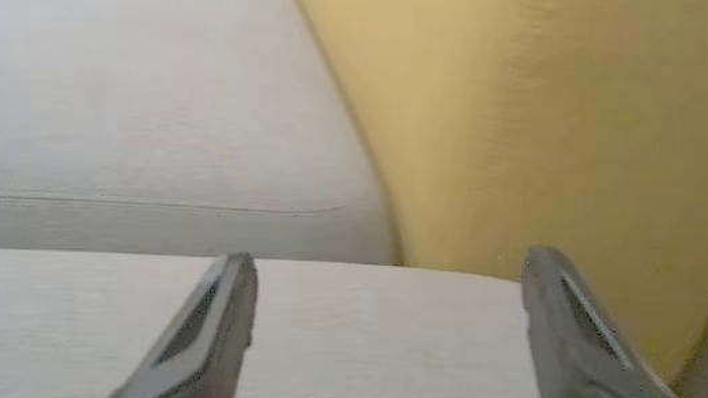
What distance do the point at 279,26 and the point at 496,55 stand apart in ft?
1.732

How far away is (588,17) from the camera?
47.1 centimetres

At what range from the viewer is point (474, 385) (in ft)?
1.123

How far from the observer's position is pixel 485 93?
0.519 metres

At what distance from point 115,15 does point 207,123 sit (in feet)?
0.962

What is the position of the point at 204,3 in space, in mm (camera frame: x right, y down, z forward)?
(-206, -271, 948)

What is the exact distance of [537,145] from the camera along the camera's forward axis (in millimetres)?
513

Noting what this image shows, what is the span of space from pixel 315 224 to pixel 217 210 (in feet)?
0.267

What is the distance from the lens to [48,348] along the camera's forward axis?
1.017 feet

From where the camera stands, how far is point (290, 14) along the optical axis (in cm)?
107.7

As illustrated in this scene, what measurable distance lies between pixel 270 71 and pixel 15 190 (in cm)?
33.7

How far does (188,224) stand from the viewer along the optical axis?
52.8cm

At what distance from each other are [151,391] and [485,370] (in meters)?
0.299

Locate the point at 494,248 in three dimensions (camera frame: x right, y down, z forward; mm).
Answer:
(118, 42, 557)

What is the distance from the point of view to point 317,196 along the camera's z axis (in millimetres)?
577

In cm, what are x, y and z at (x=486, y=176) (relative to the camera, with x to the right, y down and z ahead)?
(10.7, -1.8, 53.6)

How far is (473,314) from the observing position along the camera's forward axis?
40.6 centimetres
